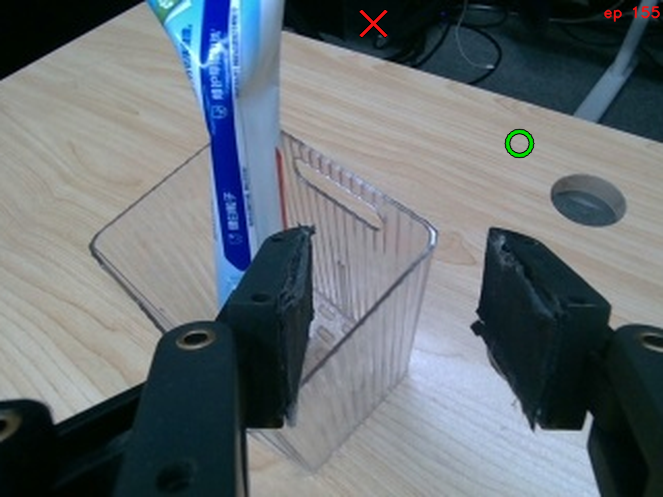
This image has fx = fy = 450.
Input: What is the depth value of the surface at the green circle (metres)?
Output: around 0.341 m
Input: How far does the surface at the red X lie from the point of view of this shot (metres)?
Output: around 1.518 m
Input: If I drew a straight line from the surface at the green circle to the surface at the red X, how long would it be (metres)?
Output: around 1.361 m
